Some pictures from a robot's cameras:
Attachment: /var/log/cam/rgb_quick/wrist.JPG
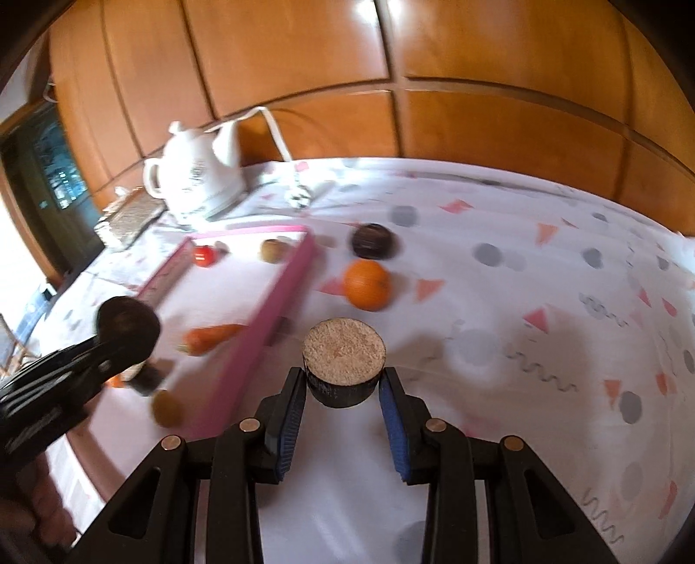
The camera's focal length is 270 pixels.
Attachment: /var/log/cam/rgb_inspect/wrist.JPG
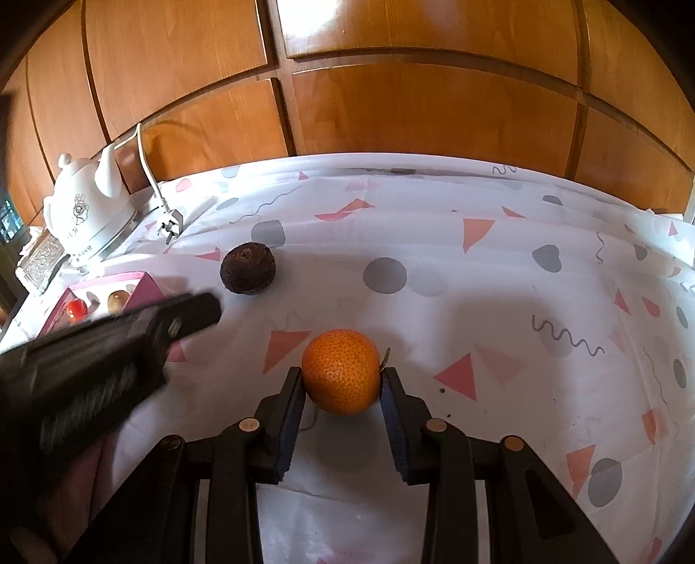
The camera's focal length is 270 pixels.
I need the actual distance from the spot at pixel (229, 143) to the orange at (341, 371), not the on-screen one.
36.5 cm.

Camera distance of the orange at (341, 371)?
10.4 cm.

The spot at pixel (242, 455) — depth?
6.4 cm.

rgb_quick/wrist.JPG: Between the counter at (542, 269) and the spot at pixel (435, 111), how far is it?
27.4 cm.

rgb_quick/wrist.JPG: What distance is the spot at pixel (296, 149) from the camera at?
43.4 cm.

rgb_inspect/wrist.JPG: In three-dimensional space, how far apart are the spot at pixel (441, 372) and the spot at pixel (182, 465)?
12.7 cm.

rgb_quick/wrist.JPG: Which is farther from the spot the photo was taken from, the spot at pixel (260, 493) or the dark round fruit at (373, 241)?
The dark round fruit at (373, 241).

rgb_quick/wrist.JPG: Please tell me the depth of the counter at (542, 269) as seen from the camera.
21.2 cm.

